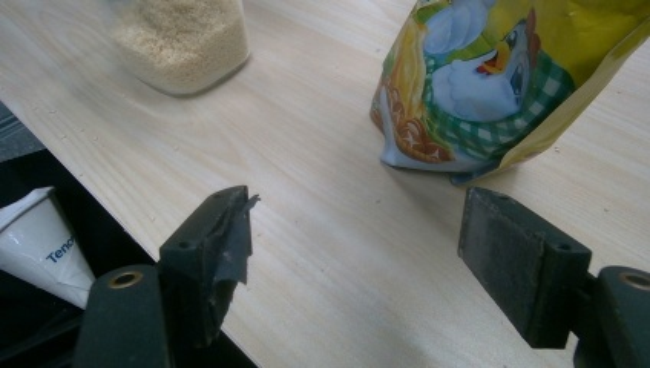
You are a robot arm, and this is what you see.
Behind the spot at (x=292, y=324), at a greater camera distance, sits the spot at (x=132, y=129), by 6.6 cm.
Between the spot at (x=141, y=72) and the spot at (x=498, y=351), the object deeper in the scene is the spot at (x=141, y=72).
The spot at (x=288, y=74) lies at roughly 22.8 cm from the camera.
